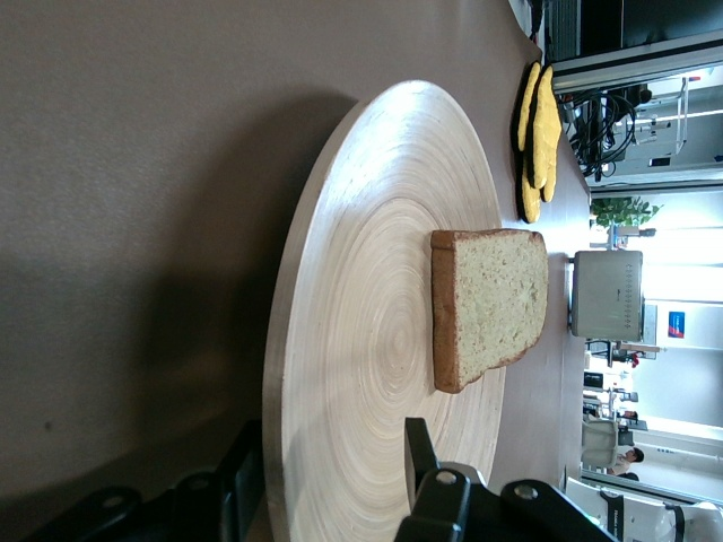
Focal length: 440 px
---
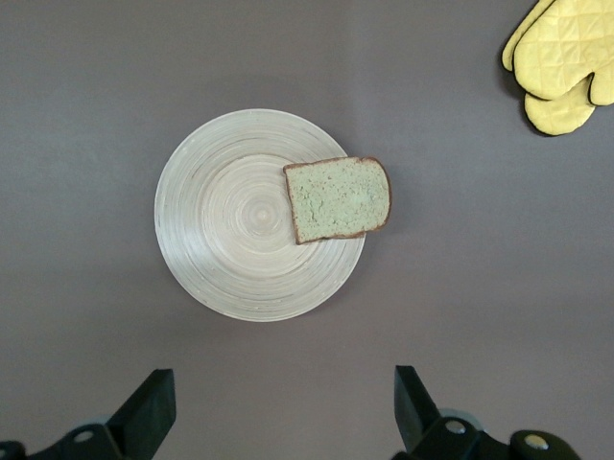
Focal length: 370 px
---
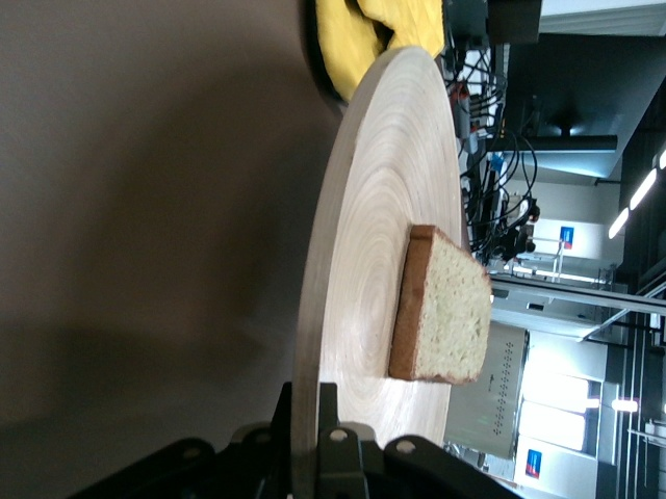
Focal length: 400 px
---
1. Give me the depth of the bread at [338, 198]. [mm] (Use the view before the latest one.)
515
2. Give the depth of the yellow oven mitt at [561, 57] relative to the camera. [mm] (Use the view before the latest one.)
515
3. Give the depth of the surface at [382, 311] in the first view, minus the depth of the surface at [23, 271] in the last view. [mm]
136
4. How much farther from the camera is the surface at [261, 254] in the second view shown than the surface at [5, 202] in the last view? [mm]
449
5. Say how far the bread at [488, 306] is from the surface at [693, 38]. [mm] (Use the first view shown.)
614
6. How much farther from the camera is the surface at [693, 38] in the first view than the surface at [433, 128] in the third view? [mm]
361
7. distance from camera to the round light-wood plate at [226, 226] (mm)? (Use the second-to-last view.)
559
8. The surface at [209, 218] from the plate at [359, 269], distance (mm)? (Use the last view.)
85
